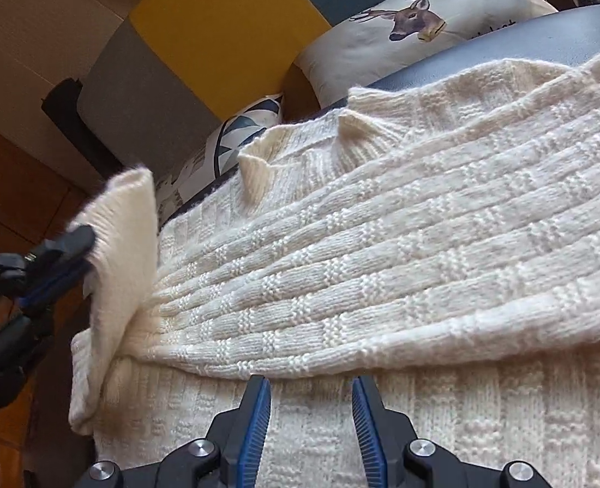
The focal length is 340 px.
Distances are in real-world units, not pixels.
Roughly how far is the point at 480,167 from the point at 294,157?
0.166 meters

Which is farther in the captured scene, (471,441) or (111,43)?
(111,43)

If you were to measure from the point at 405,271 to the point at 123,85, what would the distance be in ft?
3.324

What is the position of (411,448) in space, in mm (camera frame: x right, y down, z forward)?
(28, 50, 69)

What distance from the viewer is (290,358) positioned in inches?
6.49

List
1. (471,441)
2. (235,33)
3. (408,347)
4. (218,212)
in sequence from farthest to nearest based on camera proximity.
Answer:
1. (235,33)
2. (218,212)
3. (408,347)
4. (471,441)

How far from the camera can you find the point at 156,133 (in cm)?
91.9

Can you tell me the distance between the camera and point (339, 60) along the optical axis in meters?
0.570

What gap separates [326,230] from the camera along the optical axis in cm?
20.4

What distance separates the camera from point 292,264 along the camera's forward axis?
207 mm

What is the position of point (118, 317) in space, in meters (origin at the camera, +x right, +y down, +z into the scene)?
(-0.145, 0.054, 0.234)

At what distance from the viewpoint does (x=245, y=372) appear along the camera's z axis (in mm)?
178

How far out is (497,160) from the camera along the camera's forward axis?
0.151 metres

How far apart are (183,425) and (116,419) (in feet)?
0.386

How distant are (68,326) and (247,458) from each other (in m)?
0.909

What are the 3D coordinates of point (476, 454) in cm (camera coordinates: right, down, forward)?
(6.2, 7.1, 8.8)

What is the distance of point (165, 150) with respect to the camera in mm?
956

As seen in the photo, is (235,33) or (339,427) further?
(235,33)

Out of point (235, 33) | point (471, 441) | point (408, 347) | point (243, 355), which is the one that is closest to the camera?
point (471, 441)

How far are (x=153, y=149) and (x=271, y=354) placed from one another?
0.973 m

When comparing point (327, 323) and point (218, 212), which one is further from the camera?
point (218, 212)

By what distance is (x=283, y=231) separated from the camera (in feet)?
0.752

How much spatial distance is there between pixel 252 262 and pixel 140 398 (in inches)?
6.22
